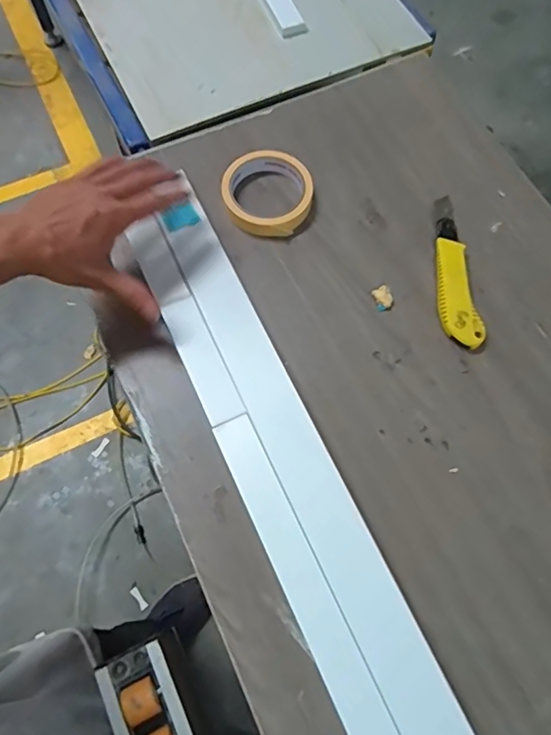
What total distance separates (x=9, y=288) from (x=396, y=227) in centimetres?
128.3

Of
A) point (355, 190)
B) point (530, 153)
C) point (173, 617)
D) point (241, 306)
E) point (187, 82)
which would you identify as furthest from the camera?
point (530, 153)

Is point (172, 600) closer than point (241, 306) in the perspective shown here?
No

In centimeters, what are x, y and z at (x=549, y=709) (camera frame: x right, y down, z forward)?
(21.1, 26.3, 41.0)

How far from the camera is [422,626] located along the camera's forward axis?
42.2 centimetres

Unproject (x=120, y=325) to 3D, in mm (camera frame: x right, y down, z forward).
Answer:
(-151, -41, 518)

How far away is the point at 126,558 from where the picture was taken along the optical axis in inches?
51.42

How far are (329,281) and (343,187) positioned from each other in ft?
0.390

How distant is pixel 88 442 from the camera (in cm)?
140.9

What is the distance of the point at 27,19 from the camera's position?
79.25 inches

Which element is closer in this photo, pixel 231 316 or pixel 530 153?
pixel 231 316

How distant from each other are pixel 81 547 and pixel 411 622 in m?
1.095

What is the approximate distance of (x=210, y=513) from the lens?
1.528 feet

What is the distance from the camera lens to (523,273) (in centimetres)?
55.5

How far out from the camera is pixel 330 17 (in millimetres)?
1107

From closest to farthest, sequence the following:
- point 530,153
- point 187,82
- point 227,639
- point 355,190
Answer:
point 227,639, point 355,190, point 187,82, point 530,153

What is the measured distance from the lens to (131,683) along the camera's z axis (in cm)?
42.6

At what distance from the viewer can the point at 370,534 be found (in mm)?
450

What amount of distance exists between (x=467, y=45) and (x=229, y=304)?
77.98 inches

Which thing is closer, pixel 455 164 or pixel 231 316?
pixel 231 316

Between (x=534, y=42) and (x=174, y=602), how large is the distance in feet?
7.375

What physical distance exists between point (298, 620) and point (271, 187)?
0.438 m

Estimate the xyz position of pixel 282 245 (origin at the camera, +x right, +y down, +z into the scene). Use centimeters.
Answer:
(0.8, -12.9, 56.5)
